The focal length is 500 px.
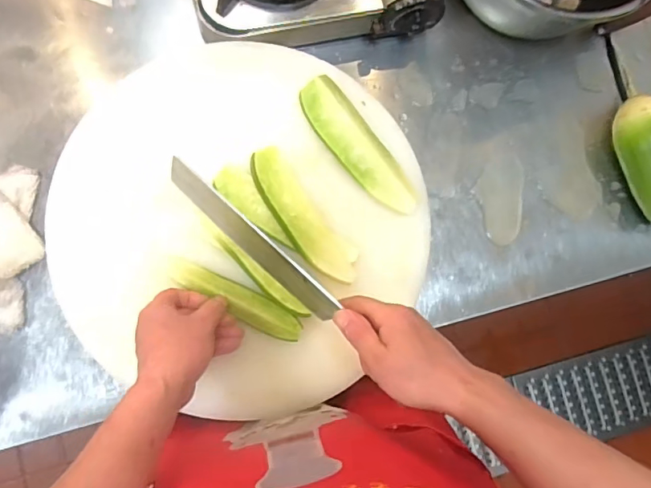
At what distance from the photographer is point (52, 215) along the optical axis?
539 mm

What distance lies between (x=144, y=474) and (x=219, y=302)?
0.576 feet

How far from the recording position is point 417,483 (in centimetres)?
32.5

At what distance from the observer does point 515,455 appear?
1.212 ft

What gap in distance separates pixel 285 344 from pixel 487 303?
0.897 feet

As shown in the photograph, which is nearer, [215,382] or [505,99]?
[215,382]

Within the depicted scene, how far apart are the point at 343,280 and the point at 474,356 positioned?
103.6 centimetres

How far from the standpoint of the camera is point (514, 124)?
67.4 cm

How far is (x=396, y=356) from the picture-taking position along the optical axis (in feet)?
1.332

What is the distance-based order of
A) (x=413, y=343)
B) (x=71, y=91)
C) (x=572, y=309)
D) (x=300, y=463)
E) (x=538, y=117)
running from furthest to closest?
(x=572, y=309) > (x=538, y=117) > (x=71, y=91) > (x=413, y=343) > (x=300, y=463)

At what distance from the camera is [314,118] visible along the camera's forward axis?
56.8 cm

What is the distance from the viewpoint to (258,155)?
0.562 meters

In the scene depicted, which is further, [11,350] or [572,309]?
[572,309]

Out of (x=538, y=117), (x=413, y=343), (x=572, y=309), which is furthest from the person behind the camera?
(x=572, y=309)

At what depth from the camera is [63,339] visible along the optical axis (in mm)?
569

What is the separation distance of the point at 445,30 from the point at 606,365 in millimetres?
1219

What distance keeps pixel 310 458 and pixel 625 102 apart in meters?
0.626

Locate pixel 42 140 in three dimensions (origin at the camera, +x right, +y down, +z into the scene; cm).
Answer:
(-33.5, -12.2, 59.4)

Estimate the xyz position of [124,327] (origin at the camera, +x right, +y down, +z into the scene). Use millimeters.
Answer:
(-222, 91, 552)

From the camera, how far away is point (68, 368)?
1.849 feet

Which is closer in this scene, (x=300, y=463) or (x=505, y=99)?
(x=300, y=463)

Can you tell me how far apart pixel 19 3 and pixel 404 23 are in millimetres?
473

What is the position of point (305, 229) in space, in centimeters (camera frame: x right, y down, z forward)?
(-2.2, -1.6, 55.5)
